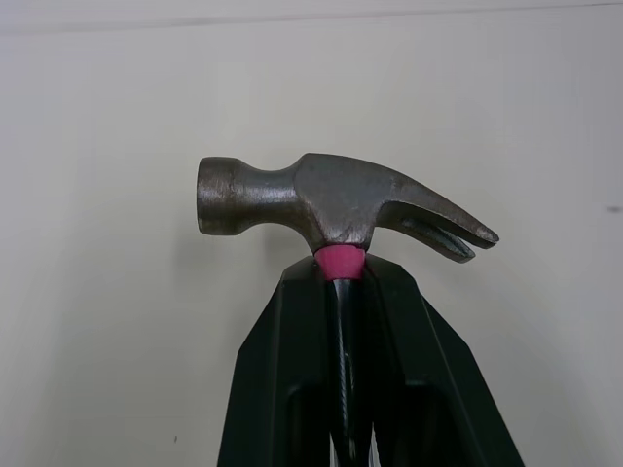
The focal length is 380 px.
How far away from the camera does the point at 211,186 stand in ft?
0.30

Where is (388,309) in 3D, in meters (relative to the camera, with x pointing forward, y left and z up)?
(0.069, -0.014, -0.013)

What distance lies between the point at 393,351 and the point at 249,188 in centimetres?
5.2

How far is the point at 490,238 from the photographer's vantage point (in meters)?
0.10

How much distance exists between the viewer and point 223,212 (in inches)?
3.68

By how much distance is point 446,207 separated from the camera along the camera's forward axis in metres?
0.10

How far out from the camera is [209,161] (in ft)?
0.32

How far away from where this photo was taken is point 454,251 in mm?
104

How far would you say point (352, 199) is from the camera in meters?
0.09

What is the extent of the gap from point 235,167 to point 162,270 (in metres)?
0.07

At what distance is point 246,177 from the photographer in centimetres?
9.5

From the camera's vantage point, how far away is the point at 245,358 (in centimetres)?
6.5

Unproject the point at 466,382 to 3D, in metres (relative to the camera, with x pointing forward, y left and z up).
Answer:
(0.060, -0.025, -0.023)

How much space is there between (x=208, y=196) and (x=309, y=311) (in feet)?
0.13

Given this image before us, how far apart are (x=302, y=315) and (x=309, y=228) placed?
29 mm

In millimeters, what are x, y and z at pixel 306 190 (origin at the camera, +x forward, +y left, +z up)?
(93, 1, 11)

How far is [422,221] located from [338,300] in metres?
0.03
